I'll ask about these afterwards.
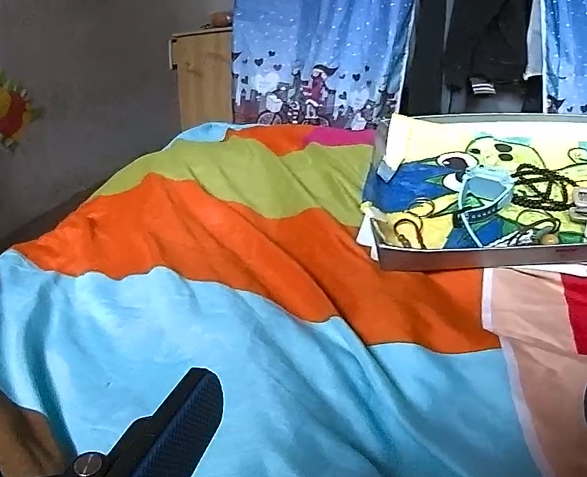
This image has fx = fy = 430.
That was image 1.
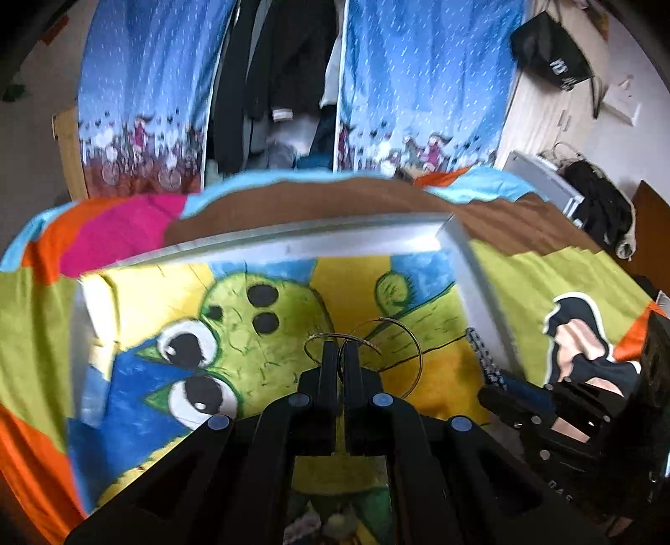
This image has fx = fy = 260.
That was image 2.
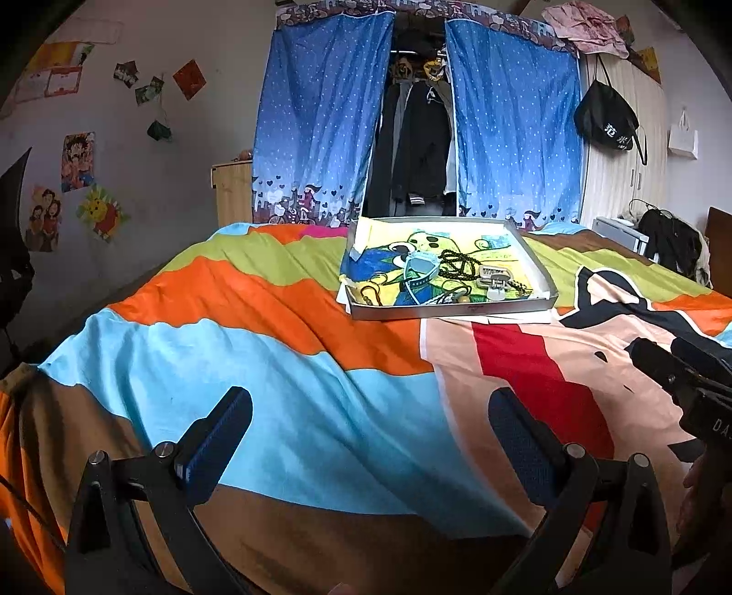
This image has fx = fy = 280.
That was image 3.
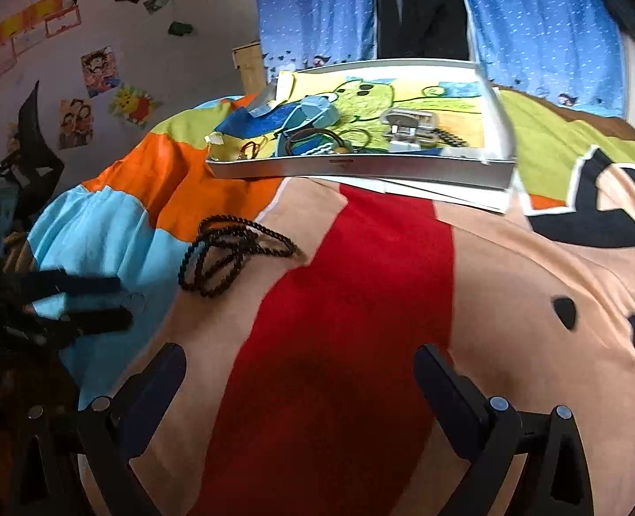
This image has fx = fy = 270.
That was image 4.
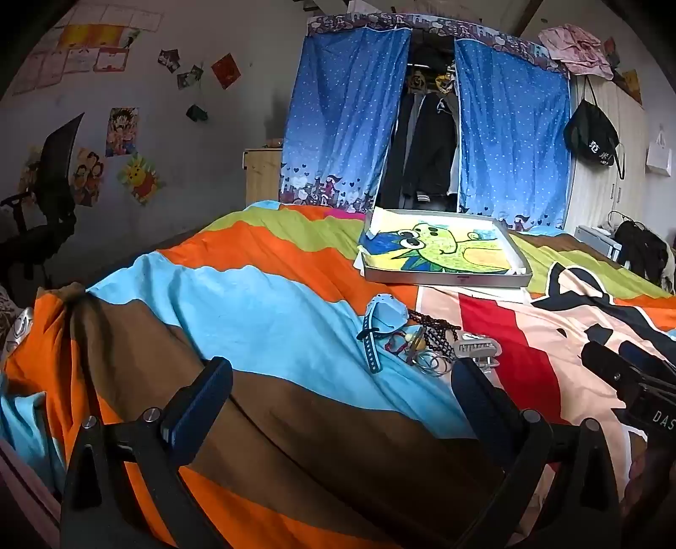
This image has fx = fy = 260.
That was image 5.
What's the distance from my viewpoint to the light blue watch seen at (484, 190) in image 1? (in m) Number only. 0.437
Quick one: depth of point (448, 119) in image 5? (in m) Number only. 1.136
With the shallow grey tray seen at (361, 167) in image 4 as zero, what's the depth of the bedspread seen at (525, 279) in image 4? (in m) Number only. -0.100
